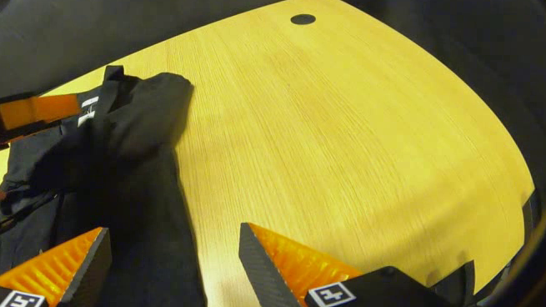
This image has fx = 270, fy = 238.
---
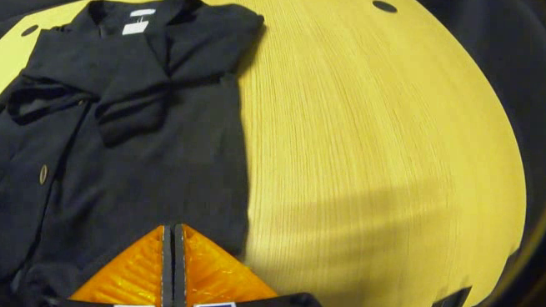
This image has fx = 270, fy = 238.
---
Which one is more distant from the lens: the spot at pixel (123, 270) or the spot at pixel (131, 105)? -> spot at pixel (131, 105)
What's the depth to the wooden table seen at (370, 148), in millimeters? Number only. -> 246
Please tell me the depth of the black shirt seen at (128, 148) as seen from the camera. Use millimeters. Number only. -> 220
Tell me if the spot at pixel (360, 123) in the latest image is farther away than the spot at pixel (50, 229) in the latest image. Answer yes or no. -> Yes.
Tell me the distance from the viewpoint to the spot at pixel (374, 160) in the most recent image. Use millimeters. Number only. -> 239
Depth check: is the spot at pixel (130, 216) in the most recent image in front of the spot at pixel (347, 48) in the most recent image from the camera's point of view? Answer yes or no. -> Yes.
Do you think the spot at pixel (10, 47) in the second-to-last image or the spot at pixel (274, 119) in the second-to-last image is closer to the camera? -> spot at pixel (274, 119) in the second-to-last image
